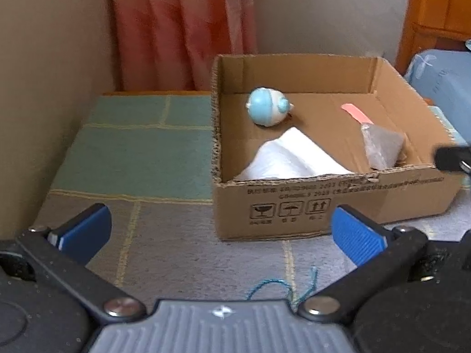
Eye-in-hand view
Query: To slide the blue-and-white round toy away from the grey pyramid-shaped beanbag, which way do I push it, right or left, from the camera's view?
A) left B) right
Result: A)
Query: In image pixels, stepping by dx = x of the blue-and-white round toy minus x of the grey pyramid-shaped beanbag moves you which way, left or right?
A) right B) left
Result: B)
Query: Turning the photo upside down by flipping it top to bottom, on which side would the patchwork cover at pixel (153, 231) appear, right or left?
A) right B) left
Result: B)
